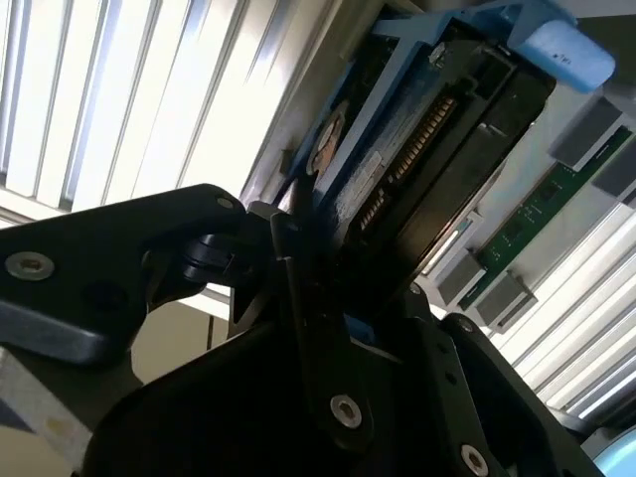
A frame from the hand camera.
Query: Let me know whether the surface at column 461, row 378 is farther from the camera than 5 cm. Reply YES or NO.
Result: YES
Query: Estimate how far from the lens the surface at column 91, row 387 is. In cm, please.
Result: 6.2 cm
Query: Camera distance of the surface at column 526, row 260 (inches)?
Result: 10.3 in
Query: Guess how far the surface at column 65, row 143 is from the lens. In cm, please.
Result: 23.7 cm
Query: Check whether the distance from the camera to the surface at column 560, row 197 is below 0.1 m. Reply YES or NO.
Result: NO
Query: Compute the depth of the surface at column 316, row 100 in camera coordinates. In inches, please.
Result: 8.7 in
